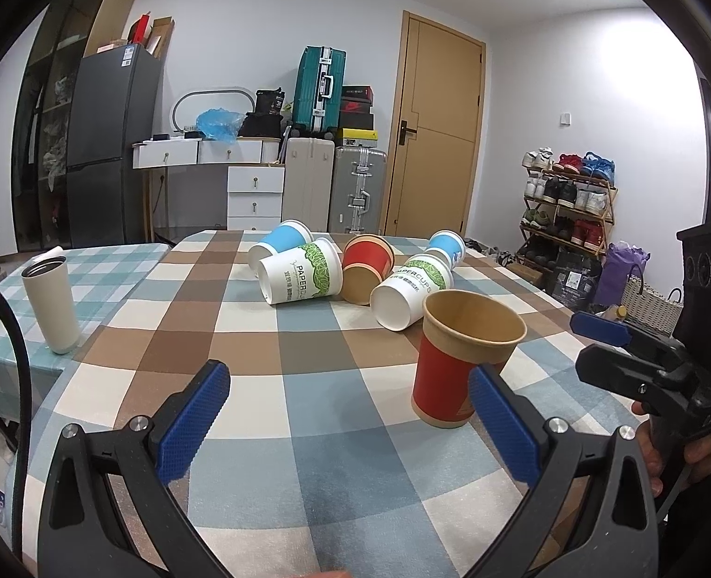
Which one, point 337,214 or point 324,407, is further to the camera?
point 337,214

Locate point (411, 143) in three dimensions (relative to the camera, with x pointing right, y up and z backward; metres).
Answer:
(0.523, 1.360, -2.395)

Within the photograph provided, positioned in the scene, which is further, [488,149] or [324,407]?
[488,149]

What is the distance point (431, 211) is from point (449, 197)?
265mm

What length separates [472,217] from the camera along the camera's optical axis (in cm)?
305.9

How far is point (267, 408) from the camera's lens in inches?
8.13

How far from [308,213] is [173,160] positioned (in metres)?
1.07

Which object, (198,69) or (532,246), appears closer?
(198,69)

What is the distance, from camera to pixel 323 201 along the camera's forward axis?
1.87 m

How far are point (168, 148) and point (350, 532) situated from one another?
7.279 feet

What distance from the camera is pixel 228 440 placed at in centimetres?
17.1

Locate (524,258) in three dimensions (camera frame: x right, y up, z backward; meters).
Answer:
(1.469, 0.260, -2.168)

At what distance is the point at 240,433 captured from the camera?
0.587 ft

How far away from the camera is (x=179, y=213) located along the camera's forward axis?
192.4 cm

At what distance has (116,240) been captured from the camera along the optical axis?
4.858ft

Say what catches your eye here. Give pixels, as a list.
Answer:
- red paper cup (453, 368)
- beige tumbler (50, 304)

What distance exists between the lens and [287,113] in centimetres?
181.6

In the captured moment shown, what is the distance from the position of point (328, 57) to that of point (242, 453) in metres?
2.29
